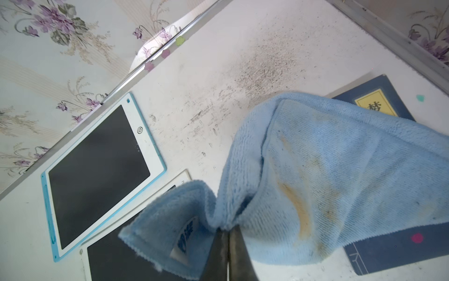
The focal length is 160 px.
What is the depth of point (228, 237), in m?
0.080
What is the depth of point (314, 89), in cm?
23.1
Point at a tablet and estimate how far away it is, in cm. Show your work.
Location: (113, 163)
Edge pixels: (47, 217), (148, 130)
Size in the image = sqrt((148 - 47)^2 + (217 - 130)^2) = 133 px
True size: about 27.6 cm
Depth = focal length * true size / size in the image = 160 * 27.6 / 133 = 33.2 cm
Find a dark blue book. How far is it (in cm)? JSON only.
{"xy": [381, 258], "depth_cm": 17.1}
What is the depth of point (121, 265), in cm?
25.8
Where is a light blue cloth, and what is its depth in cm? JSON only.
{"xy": [335, 173], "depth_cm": 18.4}
